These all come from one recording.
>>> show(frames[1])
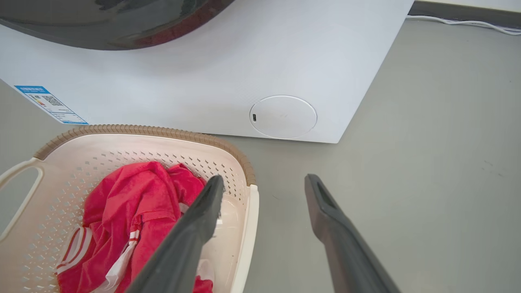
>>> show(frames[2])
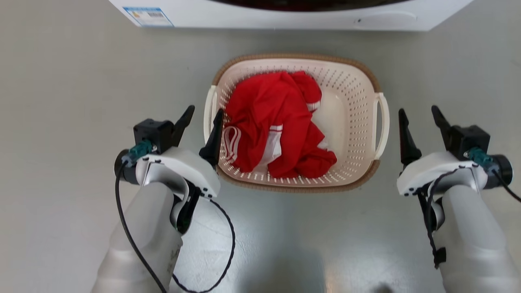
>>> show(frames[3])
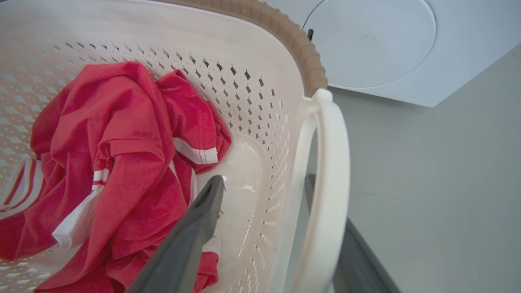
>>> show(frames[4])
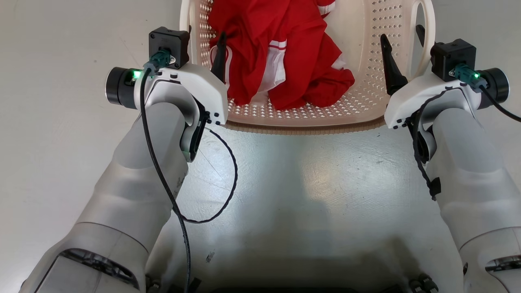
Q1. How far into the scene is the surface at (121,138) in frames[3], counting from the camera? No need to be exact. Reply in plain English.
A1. Maybe 156 millimetres.

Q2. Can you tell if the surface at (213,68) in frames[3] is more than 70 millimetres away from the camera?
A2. yes

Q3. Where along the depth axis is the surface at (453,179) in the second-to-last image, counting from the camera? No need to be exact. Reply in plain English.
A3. Around 228 millimetres.

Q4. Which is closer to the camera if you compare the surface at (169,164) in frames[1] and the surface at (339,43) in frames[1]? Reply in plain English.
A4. The surface at (339,43) in frames[1] is nearer.

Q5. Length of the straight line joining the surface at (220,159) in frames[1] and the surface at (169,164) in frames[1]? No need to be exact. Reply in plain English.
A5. Around 92 millimetres, point to point.

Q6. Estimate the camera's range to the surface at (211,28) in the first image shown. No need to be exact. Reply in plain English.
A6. 218 millimetres.

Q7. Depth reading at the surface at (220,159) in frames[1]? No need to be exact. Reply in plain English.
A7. 271 millimetres from the camera.

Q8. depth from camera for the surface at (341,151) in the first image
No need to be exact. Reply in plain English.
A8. The surface at (341,151) in the first image sits about 403 millimetres away.

